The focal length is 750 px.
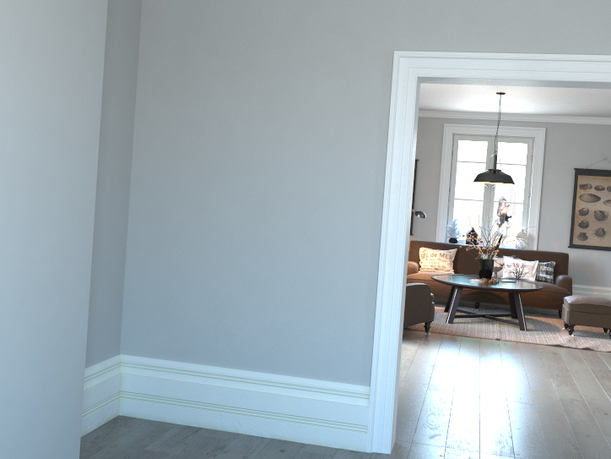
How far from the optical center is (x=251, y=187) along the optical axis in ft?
14.1

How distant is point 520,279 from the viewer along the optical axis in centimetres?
1006

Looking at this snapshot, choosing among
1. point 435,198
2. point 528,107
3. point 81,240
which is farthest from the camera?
point 435,198

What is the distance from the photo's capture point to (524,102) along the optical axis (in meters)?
9.58

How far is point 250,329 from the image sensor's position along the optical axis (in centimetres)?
433

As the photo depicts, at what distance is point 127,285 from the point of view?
177 inches

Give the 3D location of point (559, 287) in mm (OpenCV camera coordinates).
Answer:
(3241, 742, 9646)

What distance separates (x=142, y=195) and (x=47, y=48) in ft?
4.99

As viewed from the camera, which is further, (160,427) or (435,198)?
(435,198)

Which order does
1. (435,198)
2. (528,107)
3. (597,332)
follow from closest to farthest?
(597,332) → (528,107) → (435,198)

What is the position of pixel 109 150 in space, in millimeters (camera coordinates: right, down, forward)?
(-1104, -442, 4182)

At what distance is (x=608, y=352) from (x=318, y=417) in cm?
453

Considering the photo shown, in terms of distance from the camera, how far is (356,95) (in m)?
4.15

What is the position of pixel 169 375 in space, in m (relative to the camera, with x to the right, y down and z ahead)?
(-0.80, 0.86, 4.42)

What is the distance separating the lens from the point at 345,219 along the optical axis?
4.18 metres

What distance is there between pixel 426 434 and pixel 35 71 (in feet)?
9.97

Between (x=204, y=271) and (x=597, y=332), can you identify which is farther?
(x=597, y=332)

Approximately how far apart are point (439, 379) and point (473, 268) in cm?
472

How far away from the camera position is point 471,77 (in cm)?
399

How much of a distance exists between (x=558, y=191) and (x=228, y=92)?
7656mm

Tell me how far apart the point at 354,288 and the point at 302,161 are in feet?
2.52

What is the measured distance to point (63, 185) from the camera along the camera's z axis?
10.6 feet

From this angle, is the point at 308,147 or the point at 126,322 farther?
the point at 126,322
